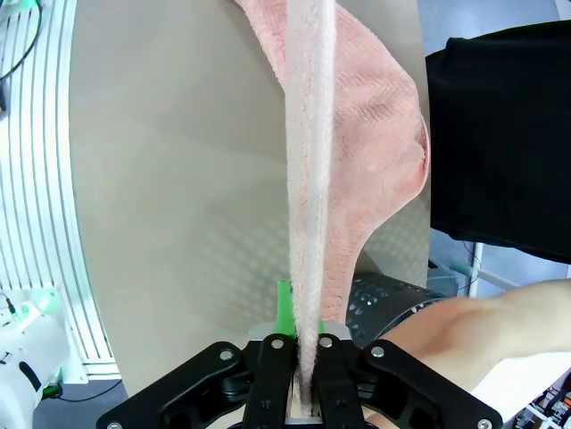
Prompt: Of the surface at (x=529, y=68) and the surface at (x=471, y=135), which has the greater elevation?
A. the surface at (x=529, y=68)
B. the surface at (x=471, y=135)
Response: A.

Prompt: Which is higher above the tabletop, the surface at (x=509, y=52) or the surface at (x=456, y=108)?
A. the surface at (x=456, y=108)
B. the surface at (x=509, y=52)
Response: B.

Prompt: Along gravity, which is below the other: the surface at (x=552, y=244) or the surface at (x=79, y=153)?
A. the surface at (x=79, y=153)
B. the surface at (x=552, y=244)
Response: A.

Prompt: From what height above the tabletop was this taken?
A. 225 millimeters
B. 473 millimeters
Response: B.

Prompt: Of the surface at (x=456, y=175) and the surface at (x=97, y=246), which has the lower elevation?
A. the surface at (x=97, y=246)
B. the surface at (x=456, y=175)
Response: A.

